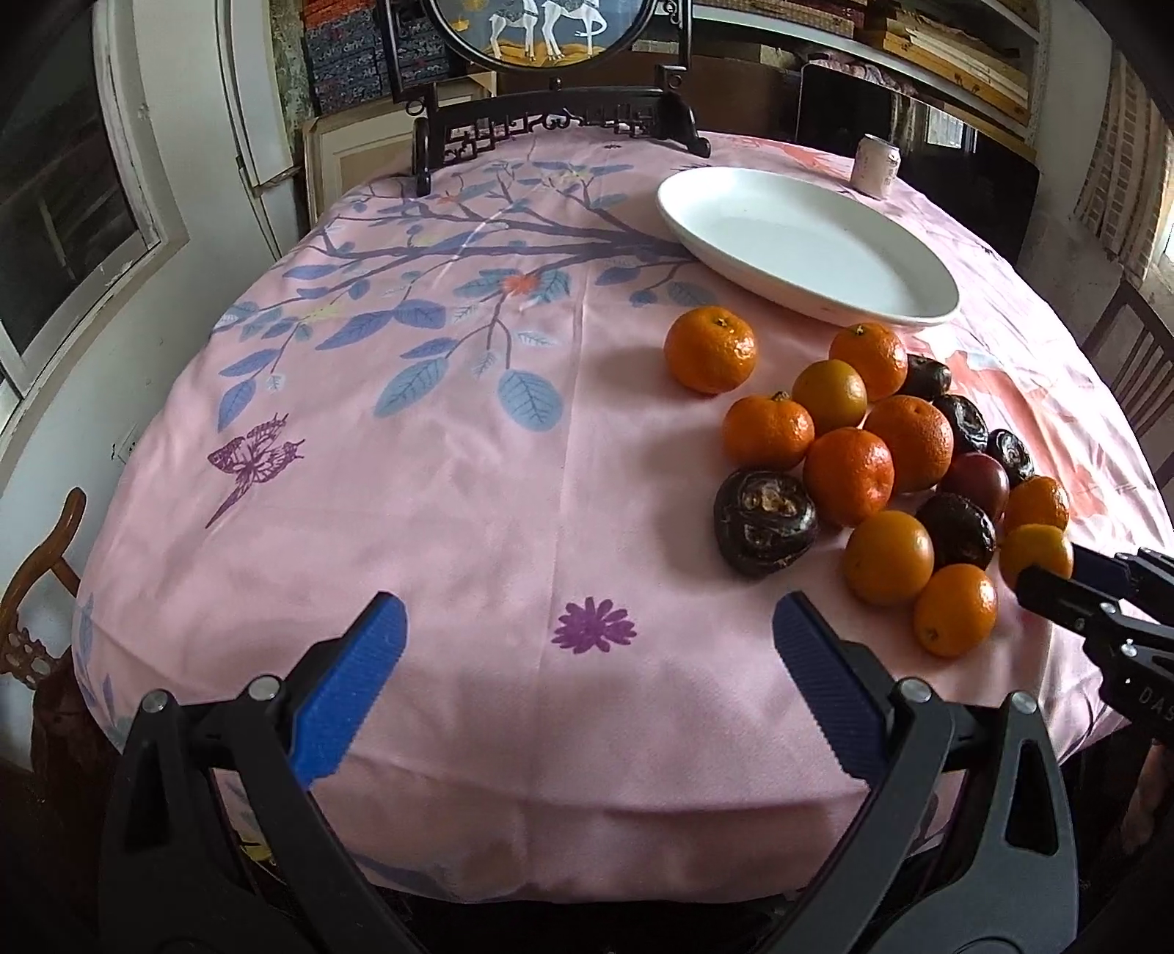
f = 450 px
For the white plate at 813,249 to be centred across the width of the image, it must move to the left.
the white plate at 813,249 is the destination; in depth from the camera, the orange at 711,349 goes farther
